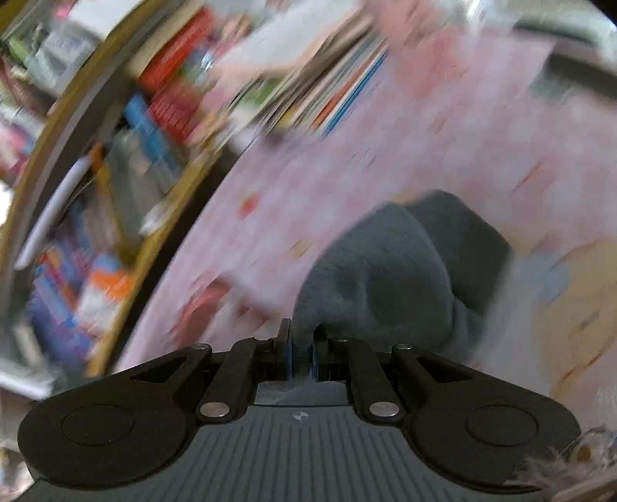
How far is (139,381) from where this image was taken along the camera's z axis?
0.061 meters

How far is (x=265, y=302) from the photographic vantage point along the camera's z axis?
1.016 feet

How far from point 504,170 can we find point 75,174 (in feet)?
1.864

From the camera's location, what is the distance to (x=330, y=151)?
0.347 meters

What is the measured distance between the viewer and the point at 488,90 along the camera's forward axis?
23.4 cm

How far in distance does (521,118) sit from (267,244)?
325 mm

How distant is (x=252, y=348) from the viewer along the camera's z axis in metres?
0.088

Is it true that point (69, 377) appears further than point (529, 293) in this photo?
Yes

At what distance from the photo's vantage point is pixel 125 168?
0.442m

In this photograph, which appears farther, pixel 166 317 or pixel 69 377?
pixel 69 377

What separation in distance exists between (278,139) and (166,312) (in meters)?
0.339

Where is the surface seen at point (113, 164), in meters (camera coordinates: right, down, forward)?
(-0.339, -0.169, 0.423)

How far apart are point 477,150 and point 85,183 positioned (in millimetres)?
581

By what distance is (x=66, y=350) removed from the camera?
18.45 inches

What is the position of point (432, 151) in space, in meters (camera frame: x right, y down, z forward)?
(0.134, -0.107, 0.255)

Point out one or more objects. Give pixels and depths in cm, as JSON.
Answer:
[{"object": "pink table", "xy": [444, 128], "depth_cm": 25.6}, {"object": "grey garment", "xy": [393, 278], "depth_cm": 12.7}]

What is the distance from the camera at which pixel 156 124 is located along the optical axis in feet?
1.455

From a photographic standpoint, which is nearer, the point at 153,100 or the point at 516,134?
the point at 516,134
